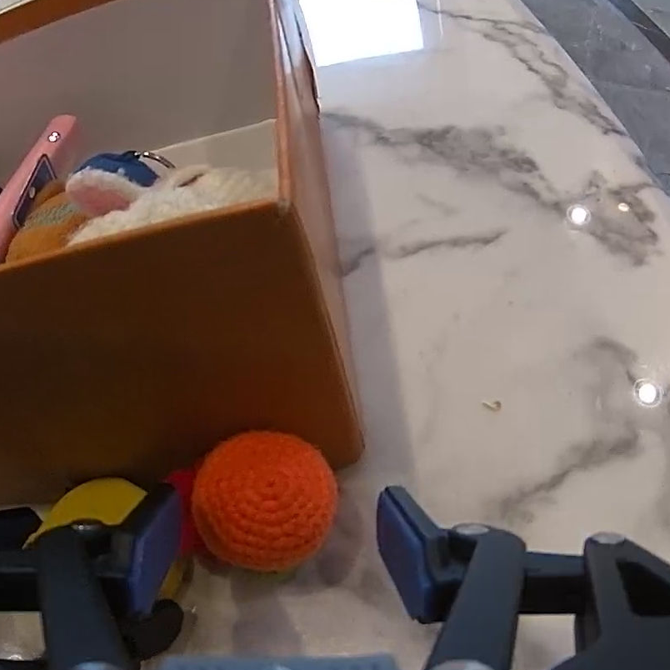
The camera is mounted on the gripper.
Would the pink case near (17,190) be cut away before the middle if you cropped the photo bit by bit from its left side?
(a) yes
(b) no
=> (a) yes
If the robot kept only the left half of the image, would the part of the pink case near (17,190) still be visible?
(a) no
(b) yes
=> (b) yes
